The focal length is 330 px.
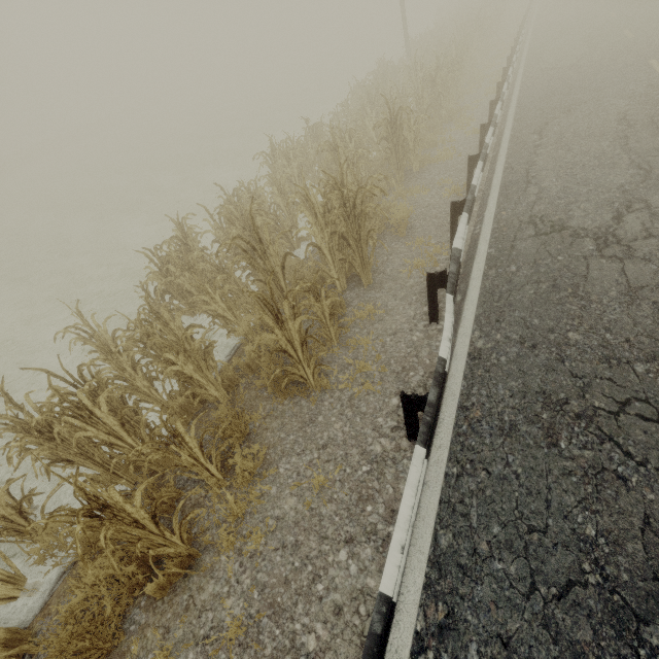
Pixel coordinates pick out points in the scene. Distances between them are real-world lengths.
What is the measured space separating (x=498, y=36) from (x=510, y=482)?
30321 millimetres

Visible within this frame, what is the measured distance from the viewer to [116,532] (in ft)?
9.34

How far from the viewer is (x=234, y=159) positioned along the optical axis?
18688mm

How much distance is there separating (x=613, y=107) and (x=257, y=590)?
12414 mm

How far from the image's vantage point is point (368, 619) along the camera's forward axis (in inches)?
106

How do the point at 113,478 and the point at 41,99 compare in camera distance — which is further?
the point at 41,99

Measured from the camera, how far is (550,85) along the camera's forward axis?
1105 centimetres

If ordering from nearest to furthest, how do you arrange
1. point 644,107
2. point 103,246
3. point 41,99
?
point 644,107, point 103,246, point 41,99

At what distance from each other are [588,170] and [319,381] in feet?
22.4

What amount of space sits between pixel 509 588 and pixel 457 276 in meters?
3.30

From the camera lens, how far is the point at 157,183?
19547 millimetres

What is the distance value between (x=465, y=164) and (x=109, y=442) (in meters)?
9.79

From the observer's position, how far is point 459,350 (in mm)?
4285

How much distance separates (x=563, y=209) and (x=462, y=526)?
223 inches

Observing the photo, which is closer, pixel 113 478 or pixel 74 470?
pixel 113 478

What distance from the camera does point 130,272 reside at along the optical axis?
10.8m

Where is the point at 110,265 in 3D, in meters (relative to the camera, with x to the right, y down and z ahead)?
(-7.85, -2.31, 11.82)

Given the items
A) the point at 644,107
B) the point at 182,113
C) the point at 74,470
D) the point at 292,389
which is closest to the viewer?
the point at 292,389

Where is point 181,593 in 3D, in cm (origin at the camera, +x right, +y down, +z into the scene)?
(-145, 259, 323)

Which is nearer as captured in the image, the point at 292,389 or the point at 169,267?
the point at 292,389

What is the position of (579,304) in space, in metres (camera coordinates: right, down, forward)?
(3.21, -0.32, 4.24)

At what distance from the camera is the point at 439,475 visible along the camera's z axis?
128 inches
